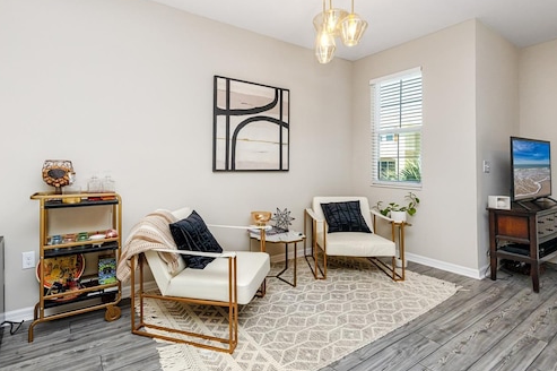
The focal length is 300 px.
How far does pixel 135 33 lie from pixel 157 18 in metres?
0.28

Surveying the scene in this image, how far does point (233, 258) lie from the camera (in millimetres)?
1901

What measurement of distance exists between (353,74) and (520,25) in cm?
182

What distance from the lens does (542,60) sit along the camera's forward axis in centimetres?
395

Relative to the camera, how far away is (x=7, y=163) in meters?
1.94

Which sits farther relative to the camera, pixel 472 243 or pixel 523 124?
pixel 523 124

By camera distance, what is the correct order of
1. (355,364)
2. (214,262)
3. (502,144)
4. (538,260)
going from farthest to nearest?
(502,144), (538,260), (214,262), (355,364)

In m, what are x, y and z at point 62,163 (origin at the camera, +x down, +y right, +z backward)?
(-0.17, -1.64, -2.06)

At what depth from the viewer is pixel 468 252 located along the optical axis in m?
3.41

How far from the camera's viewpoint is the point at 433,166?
3.64 m

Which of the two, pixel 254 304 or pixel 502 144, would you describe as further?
pixel 502 144

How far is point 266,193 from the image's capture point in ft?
11.5

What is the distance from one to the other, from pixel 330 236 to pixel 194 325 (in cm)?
173

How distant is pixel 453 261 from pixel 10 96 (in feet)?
14.5

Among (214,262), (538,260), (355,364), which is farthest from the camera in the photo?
(538,260)

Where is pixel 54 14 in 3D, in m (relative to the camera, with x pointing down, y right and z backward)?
(-1.35, -1.77, -2.10)

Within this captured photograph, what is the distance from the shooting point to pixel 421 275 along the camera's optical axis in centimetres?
338

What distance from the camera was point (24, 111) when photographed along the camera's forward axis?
6.53 feet

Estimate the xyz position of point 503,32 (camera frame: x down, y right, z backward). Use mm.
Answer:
(-1755, 2531, -3600)

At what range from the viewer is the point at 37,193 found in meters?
1.95

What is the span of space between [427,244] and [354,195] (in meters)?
1.14

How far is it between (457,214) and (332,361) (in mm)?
2383
